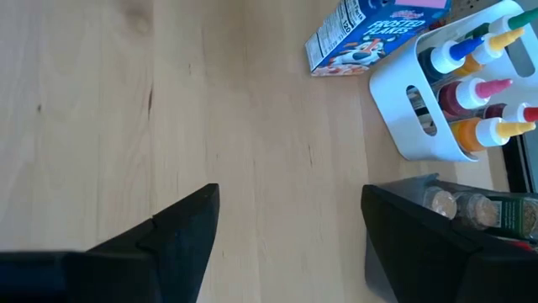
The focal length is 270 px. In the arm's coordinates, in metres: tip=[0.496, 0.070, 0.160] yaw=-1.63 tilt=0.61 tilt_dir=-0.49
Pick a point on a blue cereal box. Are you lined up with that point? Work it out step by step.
Blue cereal box: at (371, 25)
Going straight down, the gripper lands at: (229, 199)
Gap right in the picture ≈ 0.100 m
Gap up in the picture ≈ 0.142 m
Picture right, in the arm's axes = (cos(yaw), sin(yaw)) = (cos(-1.63), sin(-1.63)) = (-0.059, -0.998)
Picture up, in the arm's axes = (-sin(yaw), cos(yaw)) = (0.998, -0.059)
Move = gap right × picture right + gap up × picture up = 0.100 × (-0.059, -0.998) + 0.142 × (0.998, -0.059) = (0.136, -0.108) m
Target = tip + move = (0.496, 0.070) + (0.136, -0.108) = (0.632, -0.038) m
Length of the move = √(0.136² + (-0.108)²) = 0.174 m
Lined up (within 0.02 m)? 0.174 ≥ 0.02, so no
